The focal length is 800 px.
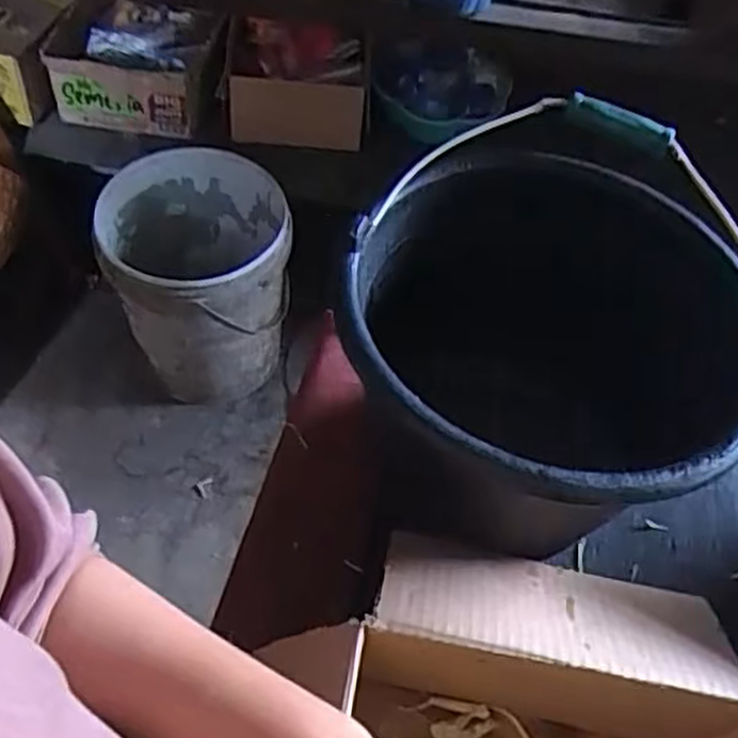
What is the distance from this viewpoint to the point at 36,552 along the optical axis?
0.336 m

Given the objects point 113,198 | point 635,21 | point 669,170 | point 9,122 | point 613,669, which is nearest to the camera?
point 613,669

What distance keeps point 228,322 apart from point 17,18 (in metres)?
0.670

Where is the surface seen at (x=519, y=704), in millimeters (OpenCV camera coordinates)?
(105, 233, 555)

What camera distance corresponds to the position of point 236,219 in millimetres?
1434

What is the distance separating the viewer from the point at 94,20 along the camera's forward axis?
1.364m

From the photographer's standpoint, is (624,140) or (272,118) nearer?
(624,140)

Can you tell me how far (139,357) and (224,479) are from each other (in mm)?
270

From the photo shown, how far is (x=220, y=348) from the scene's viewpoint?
1332 millimetres

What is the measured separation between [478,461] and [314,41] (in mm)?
1189

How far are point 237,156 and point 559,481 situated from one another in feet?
3.415

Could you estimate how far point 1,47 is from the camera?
4.384 feet

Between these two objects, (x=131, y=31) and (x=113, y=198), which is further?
(x=131, y=31)

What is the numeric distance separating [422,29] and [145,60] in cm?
49.6

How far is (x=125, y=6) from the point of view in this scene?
148.8cm

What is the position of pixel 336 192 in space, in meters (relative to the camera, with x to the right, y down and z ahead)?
(-0.062, -0.334, 1.512)

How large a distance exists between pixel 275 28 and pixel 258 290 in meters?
0.521

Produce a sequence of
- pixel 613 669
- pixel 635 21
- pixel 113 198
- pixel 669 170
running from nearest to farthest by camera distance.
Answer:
pixel 613 669 < pixel 669 170 < pixel 113 198 < pixel 635 21

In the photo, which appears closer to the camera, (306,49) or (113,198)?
(113,198)

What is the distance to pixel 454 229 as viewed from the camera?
58.5cm

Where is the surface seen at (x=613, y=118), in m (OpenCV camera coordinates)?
(0.177, -0.181, 0.578)

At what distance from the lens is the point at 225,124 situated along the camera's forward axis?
1411 mm

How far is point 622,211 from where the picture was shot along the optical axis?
57.6 cm
